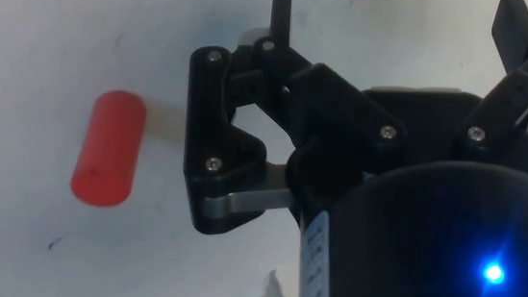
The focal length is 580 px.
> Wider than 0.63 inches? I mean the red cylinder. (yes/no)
Yes
